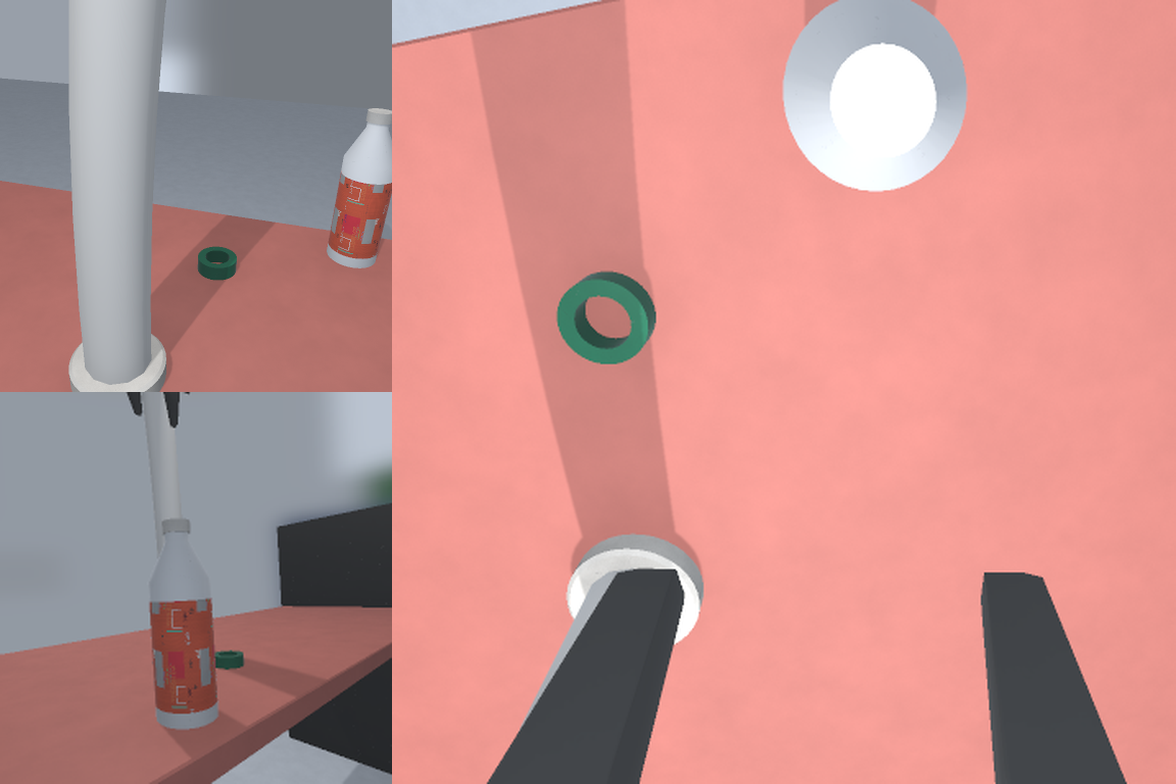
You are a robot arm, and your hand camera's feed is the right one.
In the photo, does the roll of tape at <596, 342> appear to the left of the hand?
Yes
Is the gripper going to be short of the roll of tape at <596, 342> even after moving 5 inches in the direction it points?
Yes
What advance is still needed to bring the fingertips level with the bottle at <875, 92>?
15.2 centimetres
